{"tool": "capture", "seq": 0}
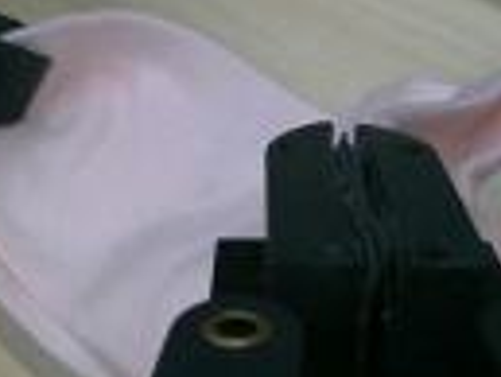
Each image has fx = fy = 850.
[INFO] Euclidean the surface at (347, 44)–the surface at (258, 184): 5.4 centimetres
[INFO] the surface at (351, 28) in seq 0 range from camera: 23.9 centimetres
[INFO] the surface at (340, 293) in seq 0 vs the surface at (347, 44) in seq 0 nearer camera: the surface at (340, 293) in seq 0
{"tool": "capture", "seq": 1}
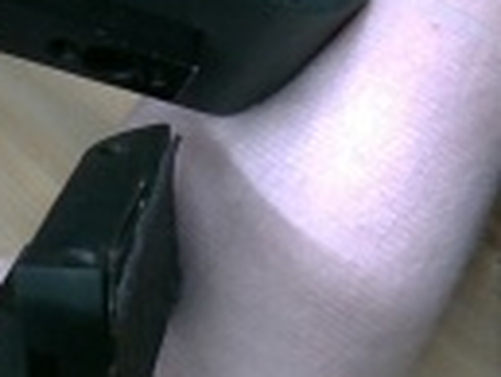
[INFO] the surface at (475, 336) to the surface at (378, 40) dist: 4.5 centimetres
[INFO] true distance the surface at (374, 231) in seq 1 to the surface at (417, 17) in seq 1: 2.2 centimetres
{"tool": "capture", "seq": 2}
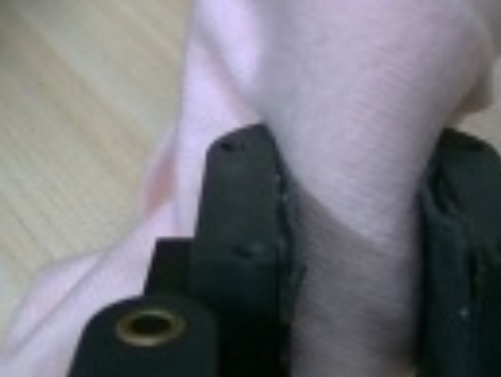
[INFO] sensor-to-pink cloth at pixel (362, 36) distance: 8.2 centimetres
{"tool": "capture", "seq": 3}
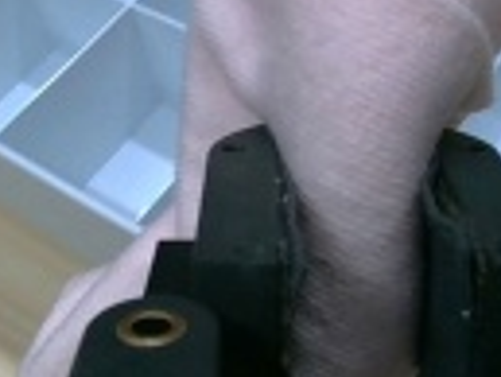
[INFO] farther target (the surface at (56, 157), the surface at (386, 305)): the surface at (56, 157)
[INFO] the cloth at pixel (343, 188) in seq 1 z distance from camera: 8.4 centimetres
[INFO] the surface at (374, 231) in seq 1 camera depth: 8.3 centimetres
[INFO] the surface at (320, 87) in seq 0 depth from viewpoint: 23.0 centimetres
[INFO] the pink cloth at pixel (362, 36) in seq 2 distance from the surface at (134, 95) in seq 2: 8.5 centimetres
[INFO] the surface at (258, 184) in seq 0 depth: 20.9 centimetres
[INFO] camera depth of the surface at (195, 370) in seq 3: 6.3 centimetres
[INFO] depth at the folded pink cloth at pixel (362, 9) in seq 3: 8.3 centimetres
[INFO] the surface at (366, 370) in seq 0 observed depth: 8.0 centimetres
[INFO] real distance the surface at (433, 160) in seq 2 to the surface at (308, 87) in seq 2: 1.6 centimetres
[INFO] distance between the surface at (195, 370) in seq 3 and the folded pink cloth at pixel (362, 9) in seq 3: 4.0 centimetres
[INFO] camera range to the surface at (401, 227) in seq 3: 8.9 centimetres
